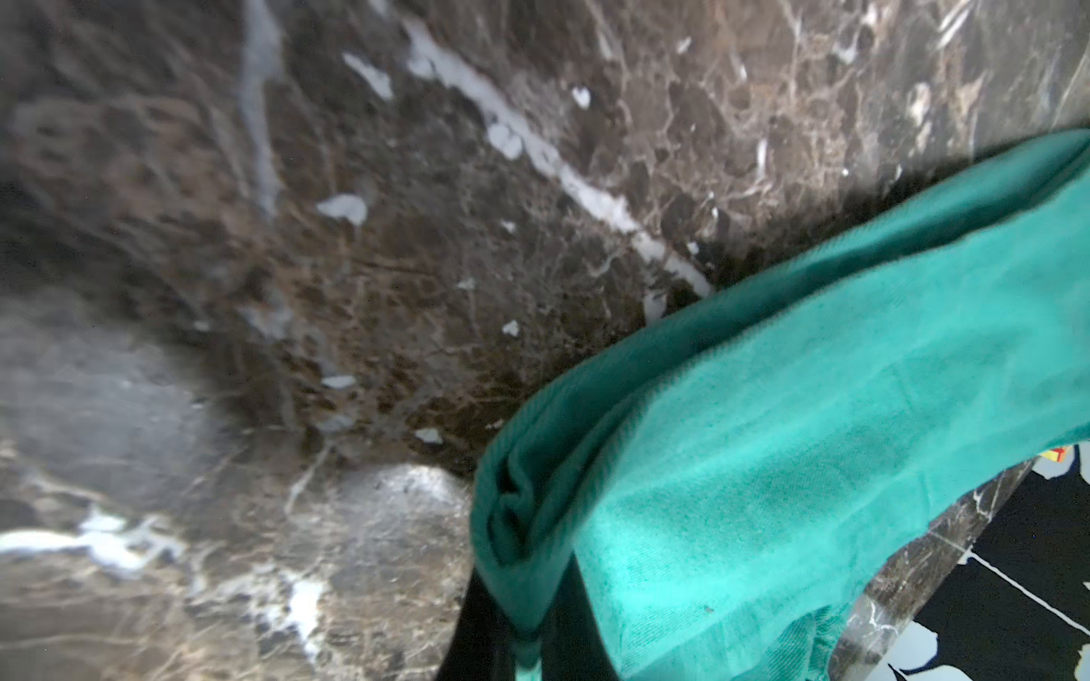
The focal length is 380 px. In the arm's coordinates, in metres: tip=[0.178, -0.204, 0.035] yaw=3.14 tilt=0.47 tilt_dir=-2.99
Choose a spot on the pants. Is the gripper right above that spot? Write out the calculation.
Pants: pixel (796, 441)
Going straight down, the gripper lands at: (502, 483)
Gap right in the picture ≈ 0.118 m
Gap up in the picture ≈ -0.014 m, after correcting for the viewing angle (in raw pixels, the point is above the landing spot)
Picture right, in the arm's axes = (cos(yaw), sin(yaw)) = (cos(3.14), sin(3.14)) = (-1.000, 0.002)
Picture up, in the arm's axes = (-sin(yaw), cos(yaw)) = (-0.002, -1.000)
Move = gap right · picture right + gap up · picture up = 0.118 · (-1.000, 0.002) + (-0.014) · (-0.002, -1.000) = (-0.118, 0.014) m
New position = tip + move = (0.178, -0.204) + (-0.118, 0.014) = (0.060, -0.190) m
Distance to move = √((-0.118)² + 0.014²) = 0.119 m
Lined up (within 0.02 m)? 0.119 ≥ 0.02, so no
